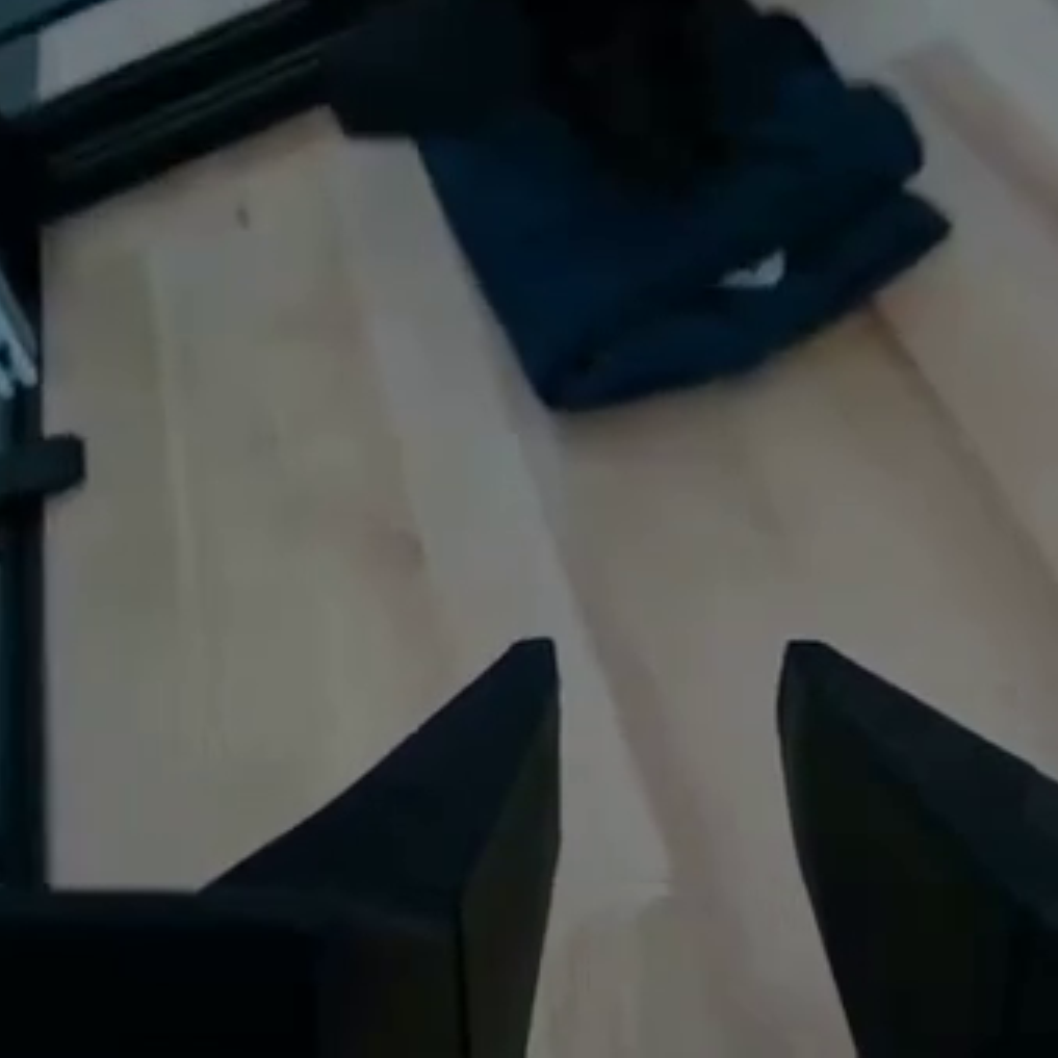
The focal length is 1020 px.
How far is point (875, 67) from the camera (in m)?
0.42
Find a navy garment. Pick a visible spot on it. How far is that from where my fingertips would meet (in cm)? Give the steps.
Where the fingertips would meet: pixel (673, 676), depth: about 10.9 cm
Navy garment: pixel (607, 257), depth: about 37.5 cm
Ahead = object depth - fingertip depth = 37.5 - 10.9 = 26.6 cm
Right of the fingertips: about 0.2 cm
Down from the fingertips: about -10.9 cm
Distance = sqrt(ahead^2 + right^2 + down^2) = sqrt(26.6^2 + 0.2^2 + (-10.9)^2) = 28.7 cm
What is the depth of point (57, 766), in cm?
35.1
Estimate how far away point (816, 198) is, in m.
0.37
